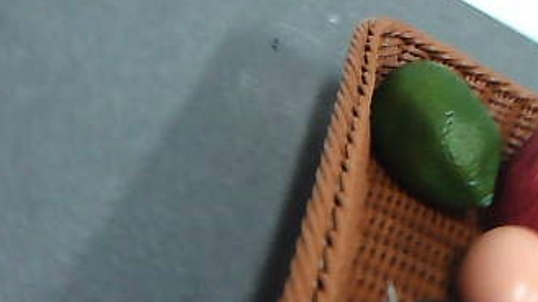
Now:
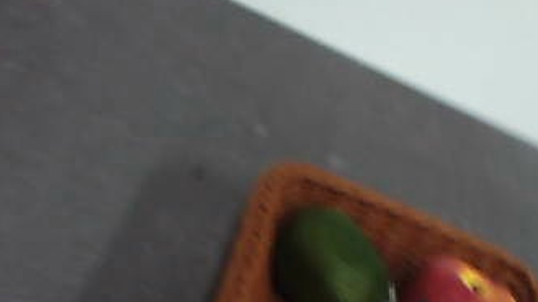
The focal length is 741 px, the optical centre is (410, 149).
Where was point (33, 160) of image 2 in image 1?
[107, 3]
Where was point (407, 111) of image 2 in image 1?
[474, 30]
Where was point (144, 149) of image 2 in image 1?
[219, 14]
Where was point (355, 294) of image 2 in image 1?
[470, 151]
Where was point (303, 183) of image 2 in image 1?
[396, 39]
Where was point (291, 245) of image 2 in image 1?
[396, 95]
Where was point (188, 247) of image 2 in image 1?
[274, 106]
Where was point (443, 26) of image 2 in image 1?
out of view
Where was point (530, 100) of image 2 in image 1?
out of view
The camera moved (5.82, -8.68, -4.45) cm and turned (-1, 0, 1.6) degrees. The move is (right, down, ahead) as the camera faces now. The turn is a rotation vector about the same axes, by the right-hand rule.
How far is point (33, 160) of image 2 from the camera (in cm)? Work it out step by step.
Same point in image 1: (107, 3)
Lens distortion: small
With the camera's turn undone = (107, 3) rotated by (1, 0, -1.6) degrees = (102, -2)
Parallax in y = -2 − 160 = -162 px
Pixels from centre = -2 − 149 = -151 px
Depth = (focal length × move down − pixels from centre × move ahead) ÷ parallax = (741 × (-8.68) − (-151) × (-4.45)) ÷ (-162) = (-6431.88 − 671.95) ÷ (-162) = -7103.83 ÷ (-162) = 43.9 cm
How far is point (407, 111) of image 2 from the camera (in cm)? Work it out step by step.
Same point in image 1: (474, 30)
Lens distortion: small
With the camera's turn undone = (474, 30) rotated by (1, 0, -1.6) degrees = (471, 15)
Parallax in y = 15 − 111 = -96 px
Pixels from centre = 15 − 149 = -134 px
Depth = (focal length × move down − pixels from centre × move ahead) ÷ parallax = (741 × (-8.68) − (-134) × (-4.45)) ÷ (-96) = (-6431.88 − 596.3) ÷ (-96) = -7028.18 ÷ (-96) = 73.2 cm
